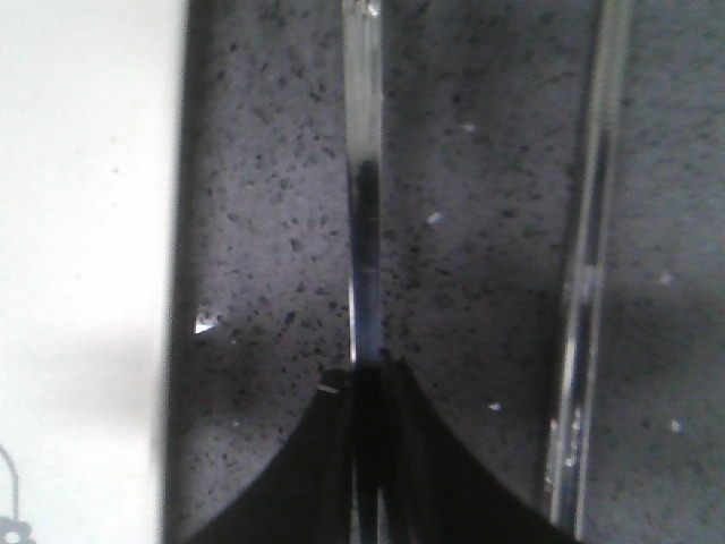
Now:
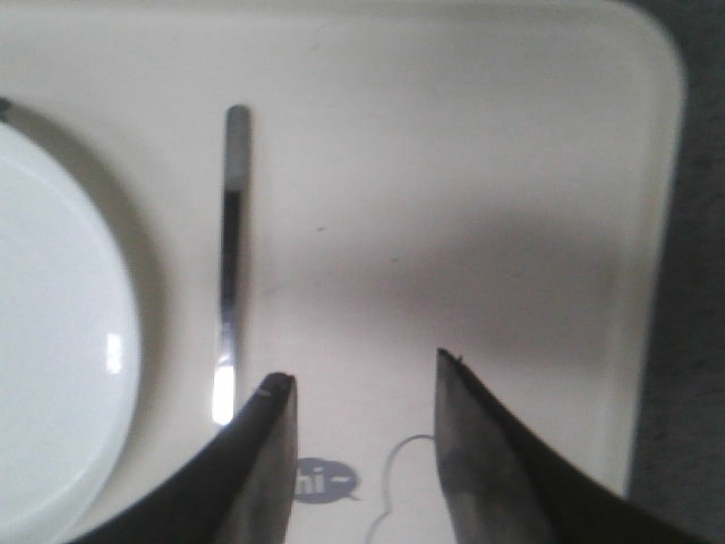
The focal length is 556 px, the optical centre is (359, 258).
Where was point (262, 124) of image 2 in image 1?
out of view
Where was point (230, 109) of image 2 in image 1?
out of view
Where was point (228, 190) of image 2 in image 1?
out of view
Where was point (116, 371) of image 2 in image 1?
out of view
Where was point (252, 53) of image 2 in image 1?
out of view
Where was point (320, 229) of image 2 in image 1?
out of view
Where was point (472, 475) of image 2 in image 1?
on the gripper
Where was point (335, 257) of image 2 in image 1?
out of view
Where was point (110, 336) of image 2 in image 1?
out of view
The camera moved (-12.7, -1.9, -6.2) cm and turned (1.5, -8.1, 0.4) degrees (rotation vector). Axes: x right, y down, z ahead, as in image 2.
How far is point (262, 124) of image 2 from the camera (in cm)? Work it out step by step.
Match in image 1: out of view, so can't triangulate
Depth by eye: about 20.9 cm
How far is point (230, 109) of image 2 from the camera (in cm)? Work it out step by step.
Match in image 1: out of view, so can't triangulate
Depth by eye: about 20.9 cm
